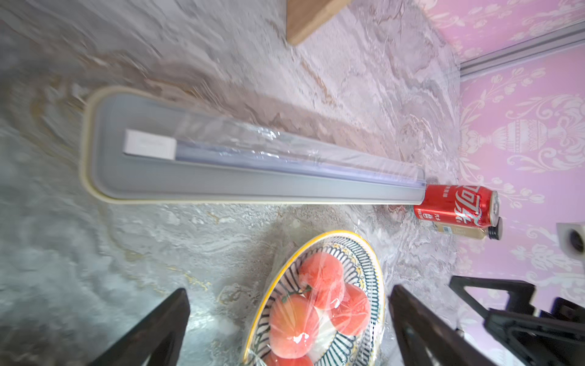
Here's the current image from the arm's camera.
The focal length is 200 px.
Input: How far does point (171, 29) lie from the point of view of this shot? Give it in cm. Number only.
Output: 16.3
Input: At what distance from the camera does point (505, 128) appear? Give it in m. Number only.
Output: 0.561
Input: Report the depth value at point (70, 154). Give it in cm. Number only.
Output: 13.0
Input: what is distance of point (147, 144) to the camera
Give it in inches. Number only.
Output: 3.9
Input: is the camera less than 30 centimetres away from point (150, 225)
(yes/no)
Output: Yes
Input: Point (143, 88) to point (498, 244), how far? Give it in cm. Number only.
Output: 82.6
